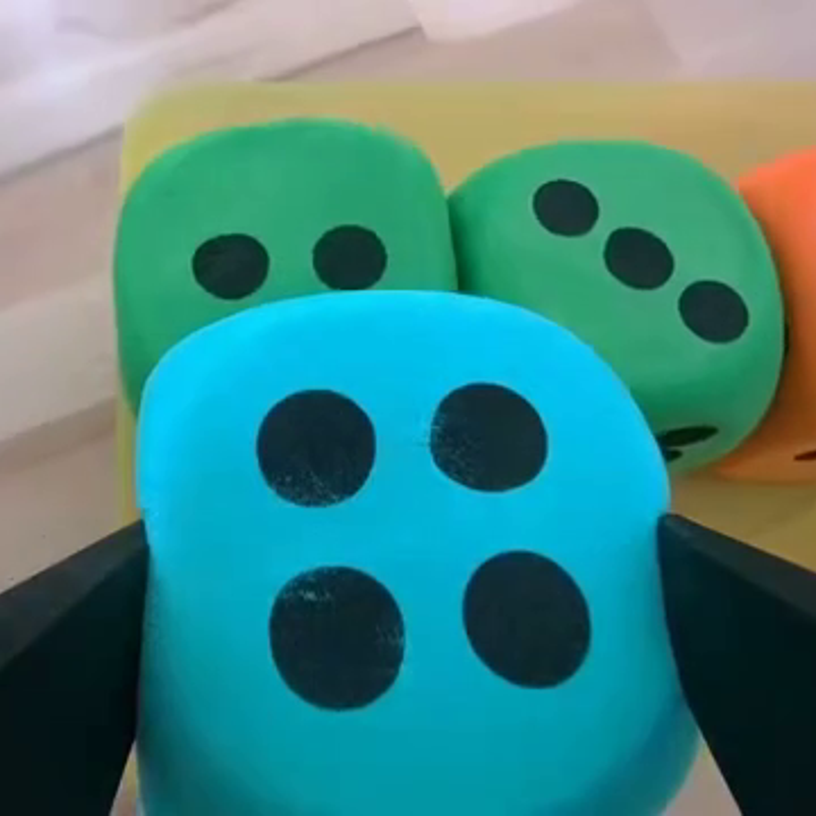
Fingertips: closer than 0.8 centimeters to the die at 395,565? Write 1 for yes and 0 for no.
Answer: 0
